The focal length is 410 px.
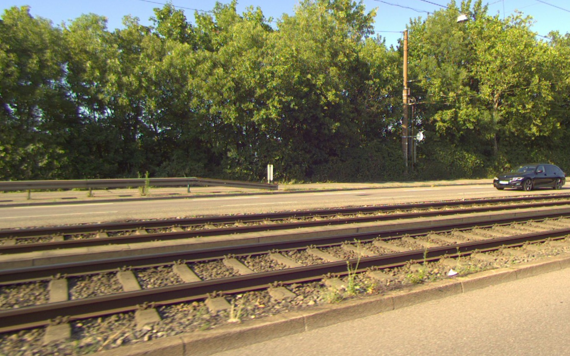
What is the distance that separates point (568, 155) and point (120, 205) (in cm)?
4851

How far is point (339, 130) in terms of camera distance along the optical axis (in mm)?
29594

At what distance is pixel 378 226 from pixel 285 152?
60.4ft

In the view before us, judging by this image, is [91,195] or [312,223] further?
[91,195]

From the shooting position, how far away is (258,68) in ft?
77.8

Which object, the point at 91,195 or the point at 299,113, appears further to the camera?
the point at 299,113

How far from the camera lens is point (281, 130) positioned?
85.5ft

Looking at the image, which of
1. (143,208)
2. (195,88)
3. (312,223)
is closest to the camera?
(312,223)

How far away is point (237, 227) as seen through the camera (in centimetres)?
763

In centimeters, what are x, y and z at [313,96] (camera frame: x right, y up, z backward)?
(181, 492, -2551)

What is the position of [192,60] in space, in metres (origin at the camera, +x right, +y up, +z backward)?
(-5.10, 6.30, -23.07)

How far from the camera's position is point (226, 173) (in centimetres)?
2393

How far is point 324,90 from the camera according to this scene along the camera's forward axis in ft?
85.5

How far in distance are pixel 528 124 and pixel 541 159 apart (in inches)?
270

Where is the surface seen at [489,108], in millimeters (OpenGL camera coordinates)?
(20547, 6684, -39423)

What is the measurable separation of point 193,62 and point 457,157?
78.5 ft

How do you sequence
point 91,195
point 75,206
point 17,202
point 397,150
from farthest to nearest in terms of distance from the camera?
point 397,150 > point 91,195 > point 17,202 > point 75,206

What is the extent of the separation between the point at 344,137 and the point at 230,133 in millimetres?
8635

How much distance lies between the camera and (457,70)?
36.0 meters

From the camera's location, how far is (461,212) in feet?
30.5

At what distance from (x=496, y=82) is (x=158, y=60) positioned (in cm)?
2918

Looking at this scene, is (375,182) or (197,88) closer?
(197,88)

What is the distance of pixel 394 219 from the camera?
840 cm
